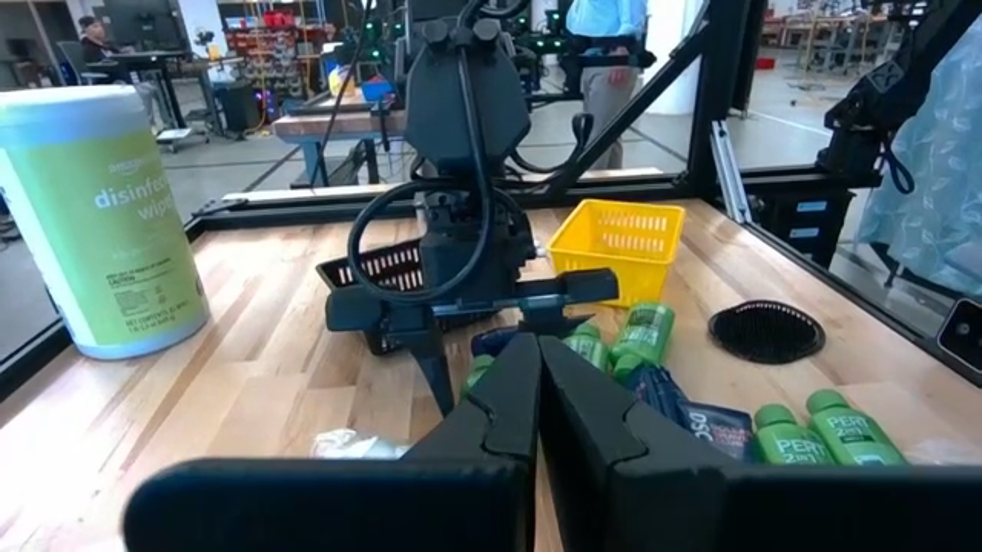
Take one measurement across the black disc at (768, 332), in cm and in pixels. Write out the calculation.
Real size ~ 9.2 cm
Opposite edges: (709, 332), (823, 332)
Size in the image = 823 - 709 = 114 px
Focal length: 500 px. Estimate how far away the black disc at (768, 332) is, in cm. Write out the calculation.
Distance = focal length * real size / size in the image = 500 * 9.2 / 114 = 40.4 cm
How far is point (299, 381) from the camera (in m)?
0.390
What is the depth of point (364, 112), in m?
1.670
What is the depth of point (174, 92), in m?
4.741
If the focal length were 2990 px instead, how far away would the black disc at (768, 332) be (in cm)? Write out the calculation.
Distance = focal length * real size / size in the image = 2990 * 9.2 / 114 = 241.3 cm
